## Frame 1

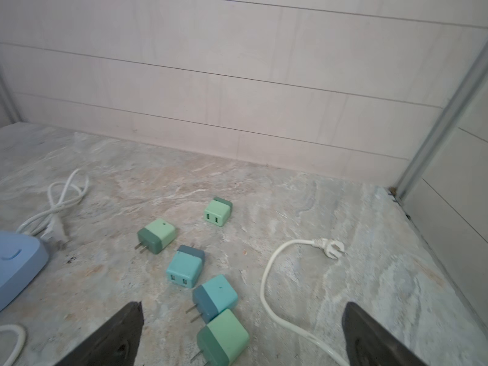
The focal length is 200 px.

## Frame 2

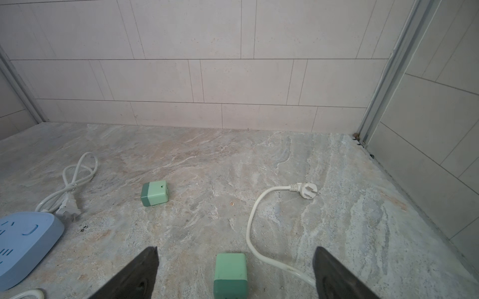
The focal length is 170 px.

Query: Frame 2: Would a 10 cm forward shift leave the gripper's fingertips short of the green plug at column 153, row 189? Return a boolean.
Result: true
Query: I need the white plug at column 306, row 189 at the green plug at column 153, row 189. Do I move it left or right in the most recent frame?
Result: left
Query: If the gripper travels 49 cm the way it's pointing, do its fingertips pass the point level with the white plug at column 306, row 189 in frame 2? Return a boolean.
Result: true
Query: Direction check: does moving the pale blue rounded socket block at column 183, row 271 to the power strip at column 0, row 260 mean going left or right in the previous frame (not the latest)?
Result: left
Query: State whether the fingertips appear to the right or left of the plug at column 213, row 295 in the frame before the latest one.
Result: right
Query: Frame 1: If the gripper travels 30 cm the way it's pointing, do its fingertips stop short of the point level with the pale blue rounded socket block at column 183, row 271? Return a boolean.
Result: false
